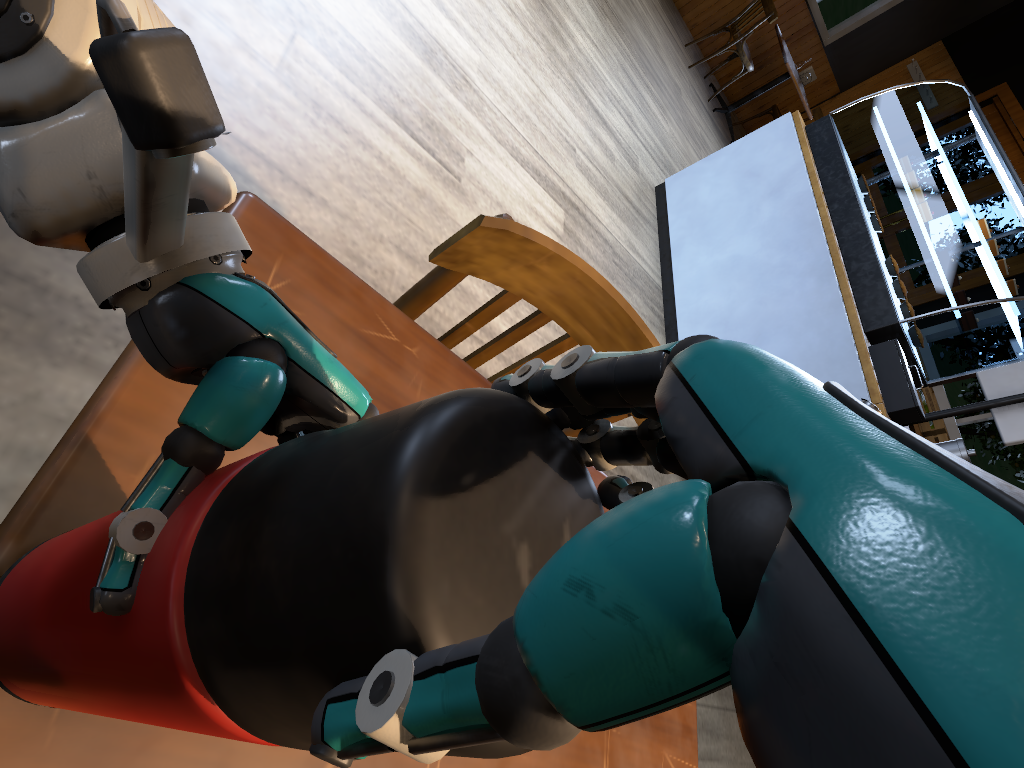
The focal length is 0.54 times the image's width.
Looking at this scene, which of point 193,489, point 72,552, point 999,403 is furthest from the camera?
point 999,403

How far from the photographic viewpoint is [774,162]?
116.03 inches

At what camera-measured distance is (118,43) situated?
0.313 ft

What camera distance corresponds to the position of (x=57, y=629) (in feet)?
0.554

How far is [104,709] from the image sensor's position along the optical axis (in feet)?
0.557

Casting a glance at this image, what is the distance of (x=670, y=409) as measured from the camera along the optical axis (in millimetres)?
76

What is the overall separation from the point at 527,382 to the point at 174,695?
0.348 feet

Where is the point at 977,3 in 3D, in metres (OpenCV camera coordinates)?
(4.507, -3.684, 5.494)

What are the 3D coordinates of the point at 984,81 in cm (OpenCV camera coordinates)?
(440.6, -282.1, 529.2)

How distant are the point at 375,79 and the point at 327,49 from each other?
16.5 centimetres

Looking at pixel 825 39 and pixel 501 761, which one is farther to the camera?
pixel 825 39

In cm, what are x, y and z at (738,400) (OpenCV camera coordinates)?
(2.7, 0.2, 6.8)

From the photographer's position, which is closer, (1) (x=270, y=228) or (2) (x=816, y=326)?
(1) (x=270, y=228)

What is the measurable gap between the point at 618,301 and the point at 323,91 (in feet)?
4.193

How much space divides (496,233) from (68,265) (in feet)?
2.785

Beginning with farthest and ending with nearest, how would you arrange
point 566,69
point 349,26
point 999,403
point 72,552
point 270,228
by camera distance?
point 566,69, point 999,403, point 349,26, point 270,228, point 72,552

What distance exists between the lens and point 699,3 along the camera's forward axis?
5.675m

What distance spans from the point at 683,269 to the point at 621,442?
310.9cm

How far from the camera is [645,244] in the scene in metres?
3.105

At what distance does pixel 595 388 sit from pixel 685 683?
0.190 ft

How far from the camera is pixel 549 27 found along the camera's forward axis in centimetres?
293.2

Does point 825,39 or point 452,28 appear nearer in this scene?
point 452,28

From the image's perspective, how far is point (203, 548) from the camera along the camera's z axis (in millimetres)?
119
